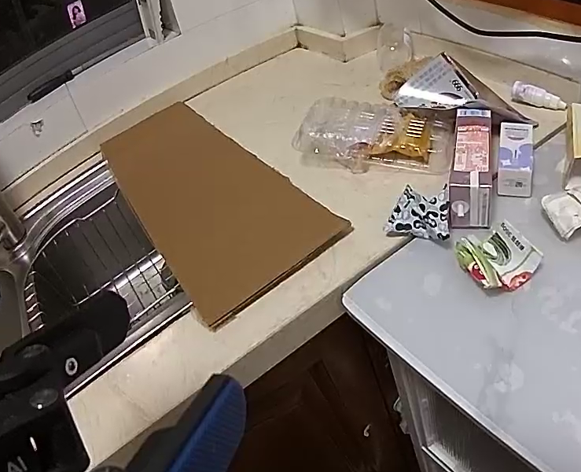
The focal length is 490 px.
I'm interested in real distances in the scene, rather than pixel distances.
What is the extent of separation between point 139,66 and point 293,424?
2.027ft

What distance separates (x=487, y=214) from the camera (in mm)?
407

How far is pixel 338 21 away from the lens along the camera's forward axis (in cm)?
76.6

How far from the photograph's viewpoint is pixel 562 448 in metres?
0.259

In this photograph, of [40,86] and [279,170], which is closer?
[279,170]

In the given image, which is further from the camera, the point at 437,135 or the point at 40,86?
the point at 40,86

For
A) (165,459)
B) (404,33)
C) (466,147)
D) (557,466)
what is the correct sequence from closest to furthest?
(165,459)
(557,466)
(466,147)
(404,33)

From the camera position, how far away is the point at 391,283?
0.408 metres

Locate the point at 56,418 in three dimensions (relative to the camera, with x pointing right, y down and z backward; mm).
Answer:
(-53, 38, -91)

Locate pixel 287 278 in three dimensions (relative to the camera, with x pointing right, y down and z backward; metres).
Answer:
(-0.003, 0.038, -0.441)

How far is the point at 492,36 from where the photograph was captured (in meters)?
0.578

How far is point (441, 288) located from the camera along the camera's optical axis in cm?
38.8

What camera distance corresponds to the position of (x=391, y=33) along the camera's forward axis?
2.303 ft

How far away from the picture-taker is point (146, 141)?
73.6 centimetres

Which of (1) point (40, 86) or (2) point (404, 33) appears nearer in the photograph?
(2) point (404, 33)

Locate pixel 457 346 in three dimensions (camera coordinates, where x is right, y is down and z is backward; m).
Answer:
(0.125, 0.085, -0.344)

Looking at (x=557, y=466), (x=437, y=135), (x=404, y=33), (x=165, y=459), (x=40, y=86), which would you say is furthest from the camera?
(x=40, y=86)

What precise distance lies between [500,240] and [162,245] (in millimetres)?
351

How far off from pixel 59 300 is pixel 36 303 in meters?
0.065

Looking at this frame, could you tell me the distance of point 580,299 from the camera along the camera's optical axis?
33.6 centimetres

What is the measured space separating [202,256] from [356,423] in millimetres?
308

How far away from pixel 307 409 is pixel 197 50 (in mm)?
623

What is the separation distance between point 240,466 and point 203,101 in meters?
0.575
